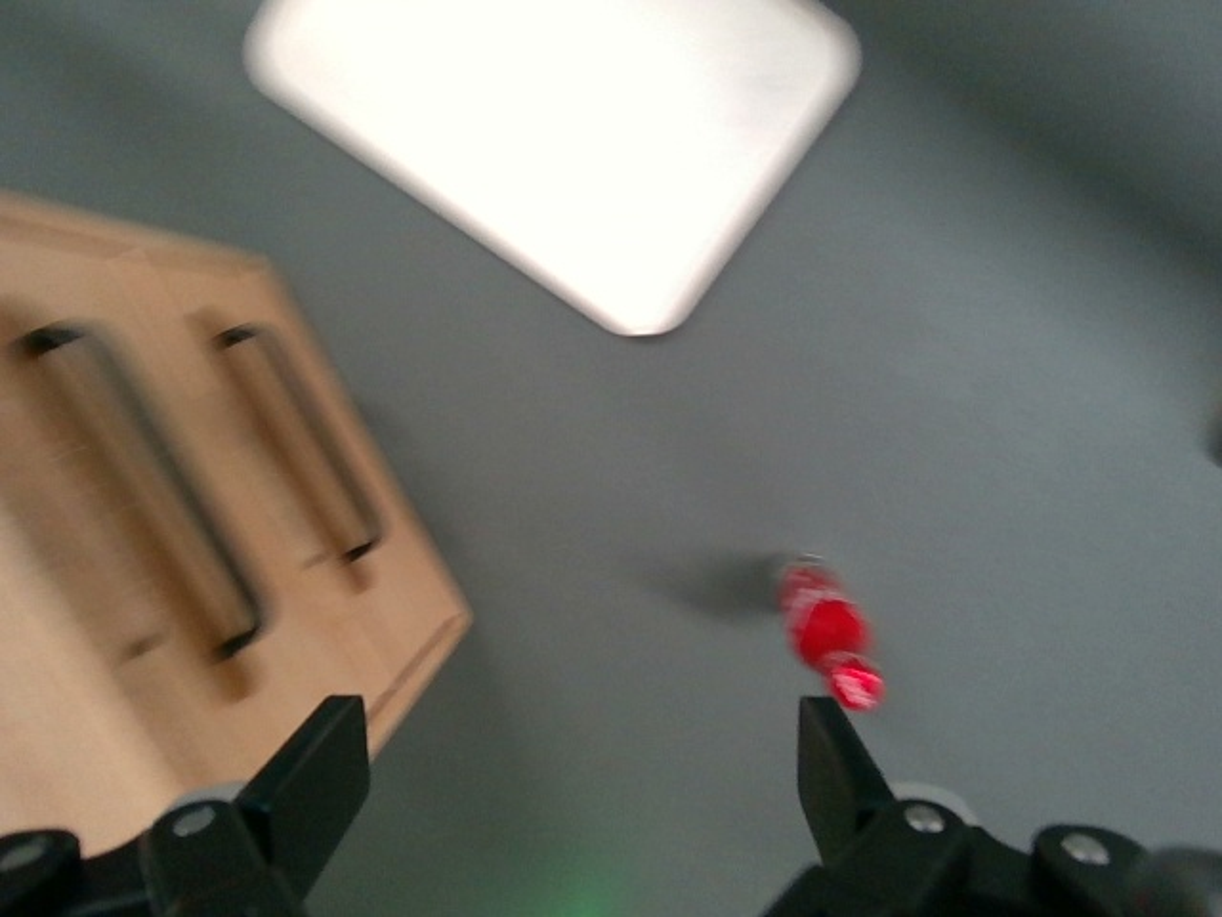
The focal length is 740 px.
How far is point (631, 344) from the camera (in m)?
0.58
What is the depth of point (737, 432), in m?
0.59
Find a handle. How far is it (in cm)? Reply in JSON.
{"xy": [104, 400], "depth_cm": 33.0}
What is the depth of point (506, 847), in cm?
66.8
